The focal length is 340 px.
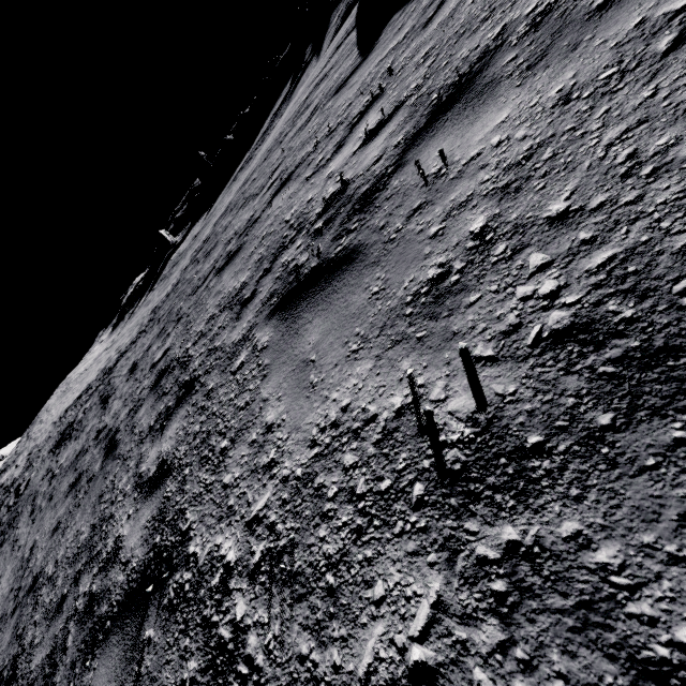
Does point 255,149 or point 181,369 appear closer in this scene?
point 181,369

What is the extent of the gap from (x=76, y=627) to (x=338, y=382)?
3.69 metres

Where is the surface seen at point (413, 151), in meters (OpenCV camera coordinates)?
(0.52, -1.41, 2.52)

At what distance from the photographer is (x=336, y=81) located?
7520 mm

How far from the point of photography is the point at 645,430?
792 millimetres

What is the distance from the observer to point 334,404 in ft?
5.75

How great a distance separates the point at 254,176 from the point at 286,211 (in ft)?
25.9

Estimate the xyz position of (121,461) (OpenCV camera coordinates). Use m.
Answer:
(-3.31, 1.77, 5.13)

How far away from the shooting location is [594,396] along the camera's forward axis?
0.90m

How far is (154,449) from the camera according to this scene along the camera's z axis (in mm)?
4023

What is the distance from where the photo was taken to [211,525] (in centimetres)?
213

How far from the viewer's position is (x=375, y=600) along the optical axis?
3.59 ft

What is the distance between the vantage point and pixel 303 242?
3.44 metres

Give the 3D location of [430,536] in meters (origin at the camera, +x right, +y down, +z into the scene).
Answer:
(0.27, 0.60, 1.06)

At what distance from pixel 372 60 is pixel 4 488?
27447 millimetres

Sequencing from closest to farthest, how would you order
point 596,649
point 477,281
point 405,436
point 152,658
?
point 596,649 → point 405,436 → point 477,281 → point 152,658

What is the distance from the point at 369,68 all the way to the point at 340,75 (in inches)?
101

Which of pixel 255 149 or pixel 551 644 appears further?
pixel 255 149

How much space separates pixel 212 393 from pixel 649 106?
346 centimetres

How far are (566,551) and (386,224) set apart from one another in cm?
195

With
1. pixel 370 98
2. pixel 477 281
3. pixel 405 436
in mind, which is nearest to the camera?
pixel 405 436

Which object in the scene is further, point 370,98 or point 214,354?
point 370,98

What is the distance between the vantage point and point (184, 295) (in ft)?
30.7
